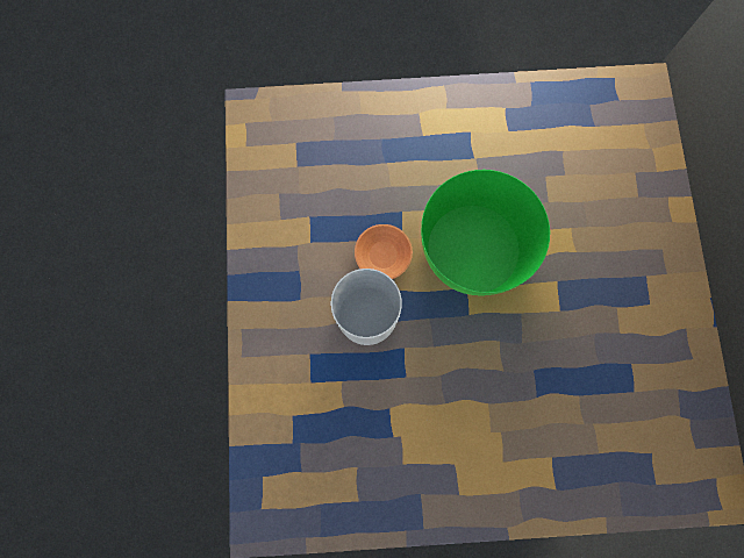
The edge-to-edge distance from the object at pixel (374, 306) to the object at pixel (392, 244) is 1.0 cm.
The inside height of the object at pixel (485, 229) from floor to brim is 12.0 cm.
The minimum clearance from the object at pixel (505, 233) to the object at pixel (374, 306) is 7.1 cm.
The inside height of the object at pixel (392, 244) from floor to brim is 2.1 cm.
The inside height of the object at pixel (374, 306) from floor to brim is 13.5 cm.
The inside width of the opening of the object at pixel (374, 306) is 10.9 cm.
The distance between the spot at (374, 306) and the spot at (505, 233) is 28.2 cm.
